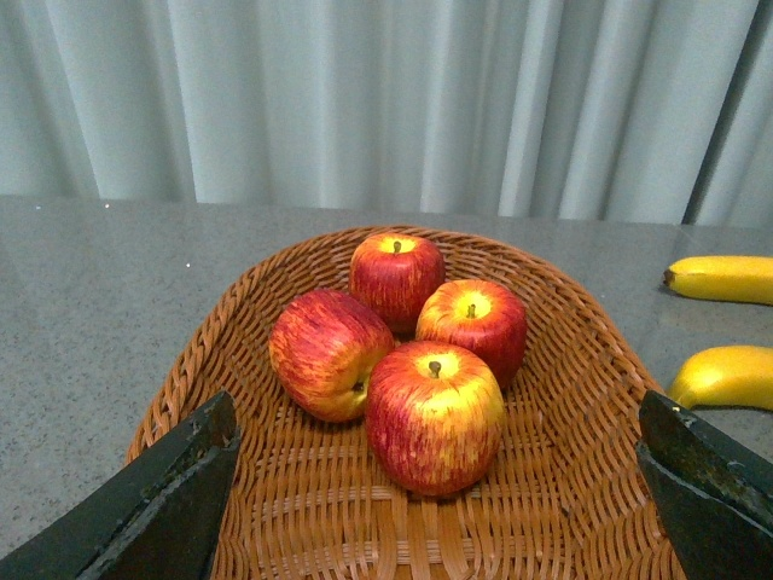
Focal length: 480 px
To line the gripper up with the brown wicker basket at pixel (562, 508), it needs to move eight centimetres right.
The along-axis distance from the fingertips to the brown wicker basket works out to eight centimetres.
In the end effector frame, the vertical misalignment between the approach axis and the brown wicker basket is fourteen centimetres down.
